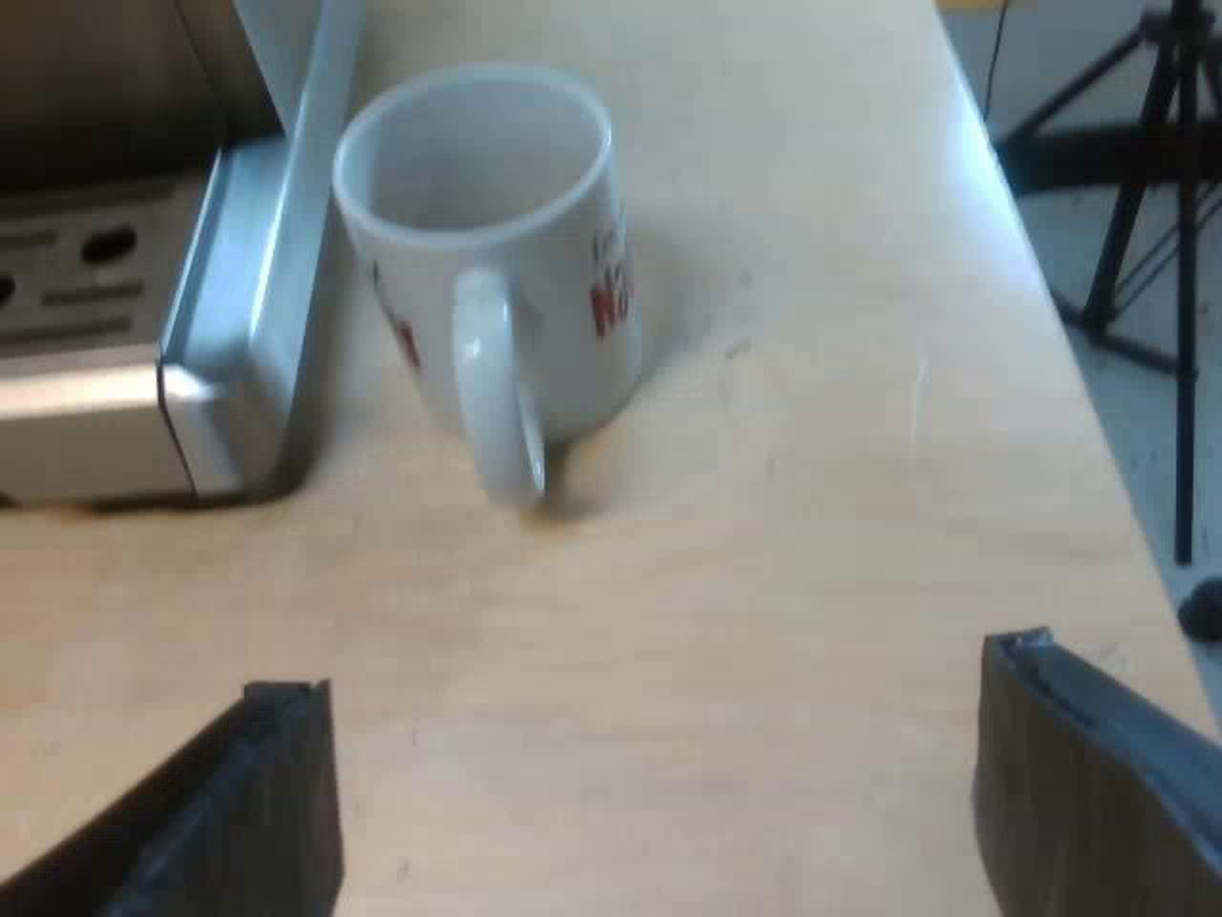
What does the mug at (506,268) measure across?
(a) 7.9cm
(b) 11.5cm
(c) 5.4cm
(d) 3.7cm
a
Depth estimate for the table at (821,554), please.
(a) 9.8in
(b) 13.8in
b
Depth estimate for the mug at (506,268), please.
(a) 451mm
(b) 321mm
b
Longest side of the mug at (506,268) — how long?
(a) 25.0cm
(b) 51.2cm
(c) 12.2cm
c
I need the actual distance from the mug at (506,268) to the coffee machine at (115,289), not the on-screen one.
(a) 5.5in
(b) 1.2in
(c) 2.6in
a
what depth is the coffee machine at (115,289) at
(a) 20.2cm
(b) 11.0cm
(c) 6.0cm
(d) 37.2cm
d
